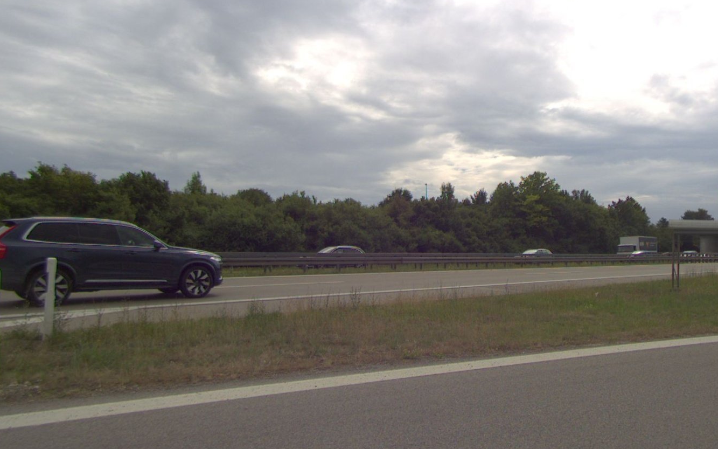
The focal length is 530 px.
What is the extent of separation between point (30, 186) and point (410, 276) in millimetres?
30071

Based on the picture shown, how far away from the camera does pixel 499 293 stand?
13311 mm

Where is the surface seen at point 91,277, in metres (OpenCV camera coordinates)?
(-5.57, 1.08, 11.55)

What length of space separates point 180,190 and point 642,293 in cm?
3842

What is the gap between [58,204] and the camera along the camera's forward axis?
128 ft

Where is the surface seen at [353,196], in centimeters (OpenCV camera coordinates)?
(-51, -309, 6200)

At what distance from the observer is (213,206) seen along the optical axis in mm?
45190

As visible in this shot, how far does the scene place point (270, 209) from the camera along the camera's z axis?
154ft

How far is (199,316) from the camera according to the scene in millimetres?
8563

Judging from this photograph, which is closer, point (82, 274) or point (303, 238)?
point (82, 274)

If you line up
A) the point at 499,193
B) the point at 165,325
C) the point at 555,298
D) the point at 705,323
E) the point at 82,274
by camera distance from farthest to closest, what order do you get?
1. the point at 499,193
2. the point at 555,298
3. the point at 82,274
4. the point at 705,323
5. the point at 165,325

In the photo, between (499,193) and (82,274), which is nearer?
(82,274)

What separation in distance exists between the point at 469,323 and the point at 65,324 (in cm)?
603

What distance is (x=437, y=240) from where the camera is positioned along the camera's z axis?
5716 cm

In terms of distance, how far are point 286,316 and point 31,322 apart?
12.4 ft

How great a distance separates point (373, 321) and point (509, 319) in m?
2.66

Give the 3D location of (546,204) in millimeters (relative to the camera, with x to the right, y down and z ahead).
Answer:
(26262, -2660, 72479)

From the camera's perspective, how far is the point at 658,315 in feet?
33.6

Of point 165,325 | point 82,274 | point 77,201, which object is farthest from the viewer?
point 77,201

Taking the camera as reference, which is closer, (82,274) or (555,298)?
(82,274)

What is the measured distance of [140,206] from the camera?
3953 cm

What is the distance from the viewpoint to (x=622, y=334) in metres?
7.60

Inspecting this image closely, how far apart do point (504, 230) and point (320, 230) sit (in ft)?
91.2
